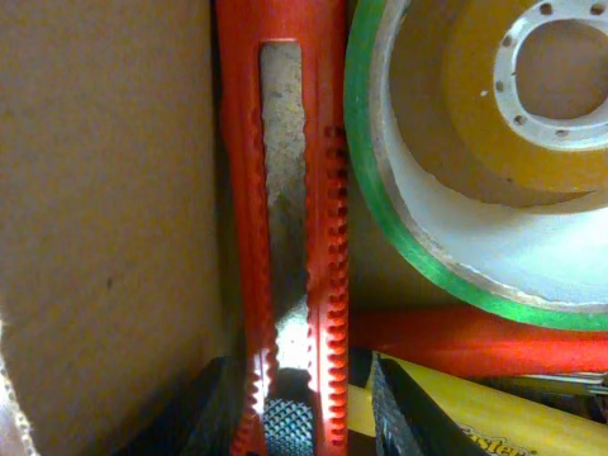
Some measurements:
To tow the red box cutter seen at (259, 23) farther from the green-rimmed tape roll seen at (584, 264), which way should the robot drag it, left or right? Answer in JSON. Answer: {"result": "left"}
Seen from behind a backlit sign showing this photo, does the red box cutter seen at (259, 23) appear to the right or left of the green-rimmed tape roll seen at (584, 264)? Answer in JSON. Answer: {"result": "right"}
